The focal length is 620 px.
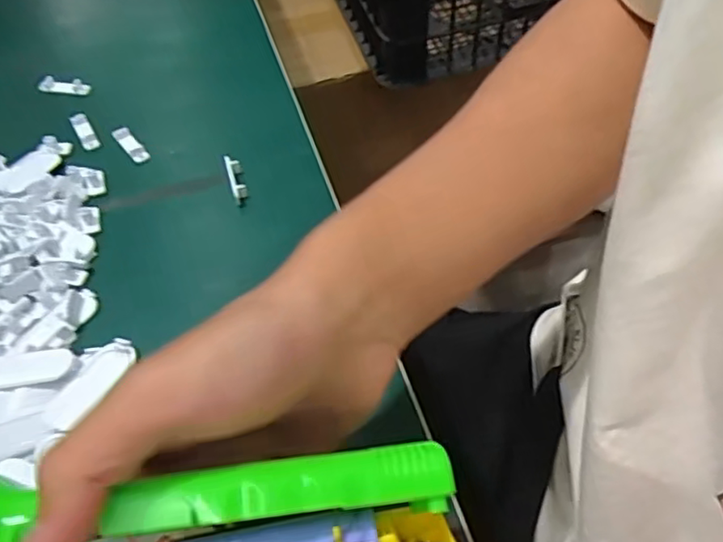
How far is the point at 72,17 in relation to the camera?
50.5cm

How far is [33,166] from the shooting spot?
38.7 cm

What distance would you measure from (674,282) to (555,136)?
0.256 feet

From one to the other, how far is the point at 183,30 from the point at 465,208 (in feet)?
1.170

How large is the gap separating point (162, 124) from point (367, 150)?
0.618 metres

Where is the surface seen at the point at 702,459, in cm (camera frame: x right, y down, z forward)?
(14.3, 7.9, 25.9)

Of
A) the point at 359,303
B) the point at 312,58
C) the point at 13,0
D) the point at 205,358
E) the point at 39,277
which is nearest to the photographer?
the point at 205,358

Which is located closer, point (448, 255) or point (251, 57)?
point (448, 255)

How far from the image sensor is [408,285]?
0.223 meters

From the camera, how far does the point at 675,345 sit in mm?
237

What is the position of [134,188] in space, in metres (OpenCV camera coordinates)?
(-0.142, -0.052, 0.389)

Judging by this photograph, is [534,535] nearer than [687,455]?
No

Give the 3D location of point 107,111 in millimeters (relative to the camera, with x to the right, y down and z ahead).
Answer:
(-174, -109, 424)

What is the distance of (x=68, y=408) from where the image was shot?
29.0cm

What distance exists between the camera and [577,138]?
0.859ft

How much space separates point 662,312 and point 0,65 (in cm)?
48.5

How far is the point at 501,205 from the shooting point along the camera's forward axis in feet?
0.796

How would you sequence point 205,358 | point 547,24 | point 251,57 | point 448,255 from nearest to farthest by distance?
point 205,358 < point 448,255 < point 547,24 < point 251,57

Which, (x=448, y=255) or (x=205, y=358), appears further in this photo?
(x=448, y=255)

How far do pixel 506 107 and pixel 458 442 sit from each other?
242mm

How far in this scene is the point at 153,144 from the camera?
407 millimetres

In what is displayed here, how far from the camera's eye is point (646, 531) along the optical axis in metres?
0.273

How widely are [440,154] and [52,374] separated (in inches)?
8.33
